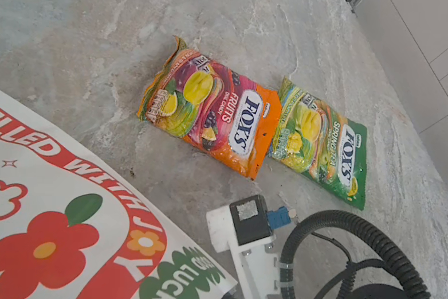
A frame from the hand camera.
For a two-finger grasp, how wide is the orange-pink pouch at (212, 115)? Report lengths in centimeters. 11.0
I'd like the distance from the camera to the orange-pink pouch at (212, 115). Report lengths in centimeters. 46.8
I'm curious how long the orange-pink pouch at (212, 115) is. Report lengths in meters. 0.162
